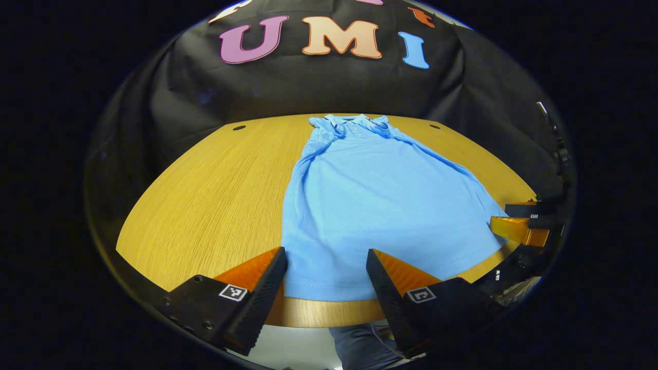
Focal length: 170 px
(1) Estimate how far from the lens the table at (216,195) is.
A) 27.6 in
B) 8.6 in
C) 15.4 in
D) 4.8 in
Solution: B)
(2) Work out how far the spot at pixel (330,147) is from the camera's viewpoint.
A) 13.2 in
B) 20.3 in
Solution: A)
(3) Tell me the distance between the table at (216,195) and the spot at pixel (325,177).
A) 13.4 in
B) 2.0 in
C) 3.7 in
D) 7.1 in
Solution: D)
